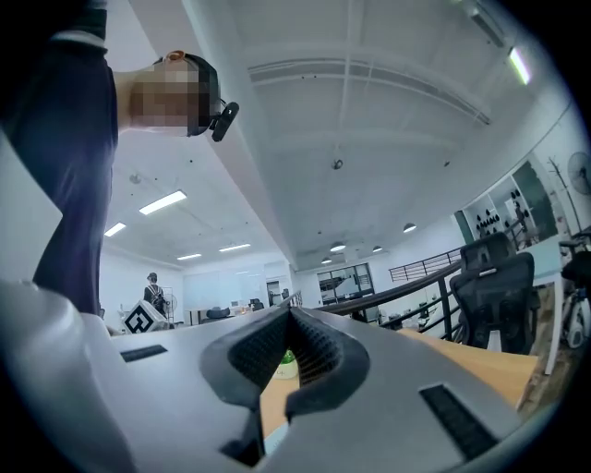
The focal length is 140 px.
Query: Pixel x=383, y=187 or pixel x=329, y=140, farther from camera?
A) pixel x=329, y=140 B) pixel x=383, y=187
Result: B) pixel x=383, y=187
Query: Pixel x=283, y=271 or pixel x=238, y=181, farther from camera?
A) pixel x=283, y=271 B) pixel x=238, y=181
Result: A) pixel x=283, y=271
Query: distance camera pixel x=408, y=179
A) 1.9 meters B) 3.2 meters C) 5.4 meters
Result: B) 3.2 meters
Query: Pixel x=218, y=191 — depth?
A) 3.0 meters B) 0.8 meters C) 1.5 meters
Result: A) 3.0 meters
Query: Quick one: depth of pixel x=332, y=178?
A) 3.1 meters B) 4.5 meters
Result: A) 3.1 meters
